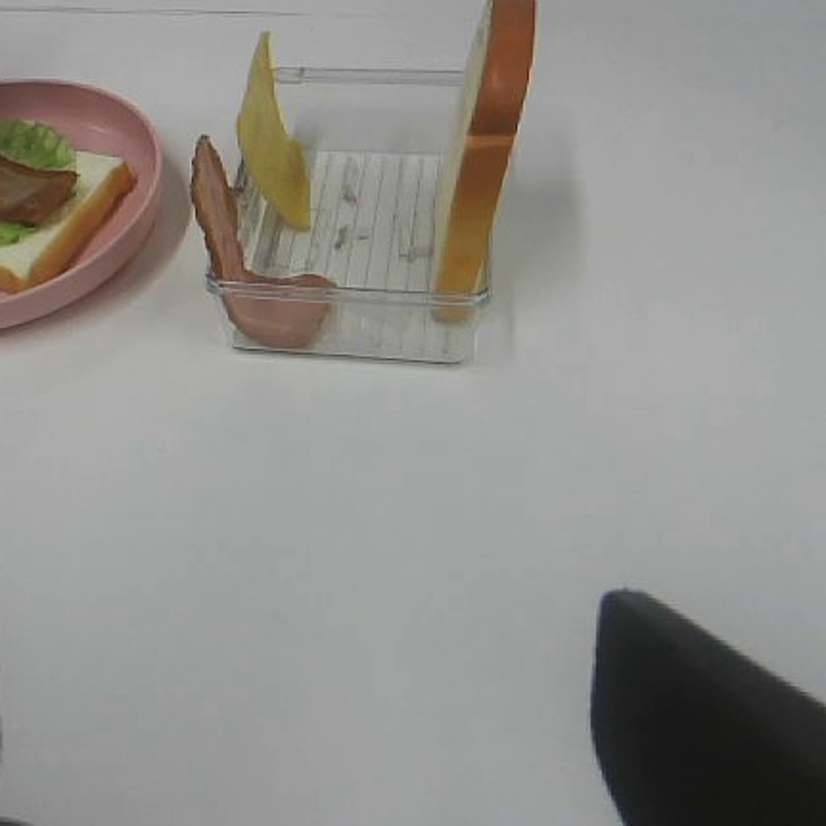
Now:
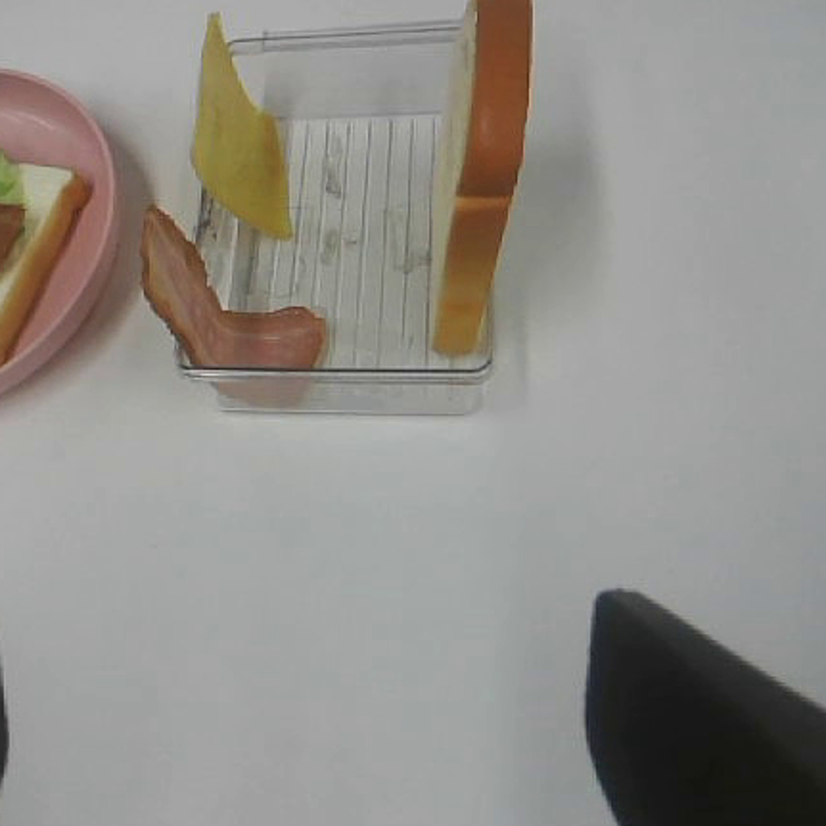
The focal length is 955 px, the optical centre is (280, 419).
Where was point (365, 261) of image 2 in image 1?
[373, 251]
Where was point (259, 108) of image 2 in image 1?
[290, 136]
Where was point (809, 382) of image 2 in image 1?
[762, 361]
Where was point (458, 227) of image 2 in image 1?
[467, 165]
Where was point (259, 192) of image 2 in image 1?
[286, 189]
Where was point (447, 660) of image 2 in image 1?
[432, 554]
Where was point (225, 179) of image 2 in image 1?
[260, 163]
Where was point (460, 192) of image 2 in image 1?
[472, 131]
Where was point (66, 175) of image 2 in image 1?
[116, 161]
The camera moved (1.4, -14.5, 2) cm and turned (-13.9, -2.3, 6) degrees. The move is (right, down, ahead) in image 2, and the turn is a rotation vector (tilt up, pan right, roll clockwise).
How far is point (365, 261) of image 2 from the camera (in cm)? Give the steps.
Same point in image 1: (373, 251)
Lens distortion: small
Corrected for the turn = (373, 251) rotated by (13.9, 2.3, -6) degrees = (388, -17)
Parallax in y = -17 - 261 = -278 px
Pixels from centre = -17 - 419 = -436 px
Depth = (focal length * move down - pixels from centre * move ahead) / parallax = (955 * (-14.5) - (-436) * 2) / (-278) = (-13847.5 - (-872)) / (-278) = -12975.5 / (-278) = 46.7 cm
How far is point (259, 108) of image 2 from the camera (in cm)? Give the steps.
Same point in image 1: (290, 136)
Lens distortion: small
Corrected for the turn = (290, 136) rotated by (13.9, 2.3, -6) degrees = (286, -143)
Parallax in y = -143 - 108 = -251 px
Pixels from centre = -143 - 419 = -562 px
Depth = (focal length * move down - pixels from centre * move ahead) / parallax = (955 * (-14.5) - (-562) * 2) / (-251) = (-13847.5 - (-1124)) / (-251) = -12723.5 / (-251) = 50.7 cm
